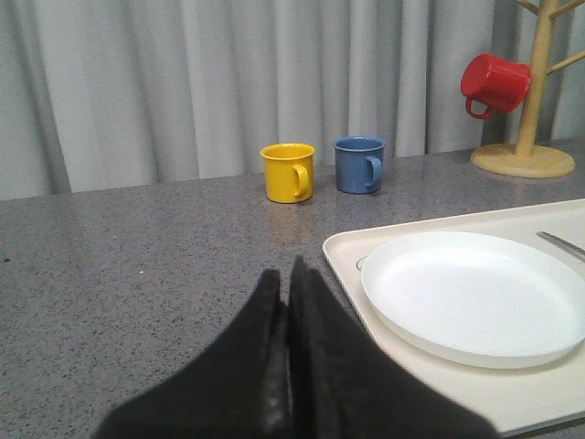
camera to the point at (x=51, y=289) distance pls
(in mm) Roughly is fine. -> Approximately 451 millimeters.
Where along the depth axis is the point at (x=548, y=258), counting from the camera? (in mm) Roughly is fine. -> Approximately 419 millimeters.
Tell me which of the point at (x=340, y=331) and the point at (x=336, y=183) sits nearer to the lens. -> Pretty sure it's the point at (x=340, y=331).
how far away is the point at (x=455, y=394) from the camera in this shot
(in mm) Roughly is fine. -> 304 millimeters, roughly.
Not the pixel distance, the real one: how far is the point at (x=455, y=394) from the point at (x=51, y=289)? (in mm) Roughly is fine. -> Roughly 382 millimeters in a straight line.
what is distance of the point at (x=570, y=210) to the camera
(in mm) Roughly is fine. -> Roughly 561 millimeters.
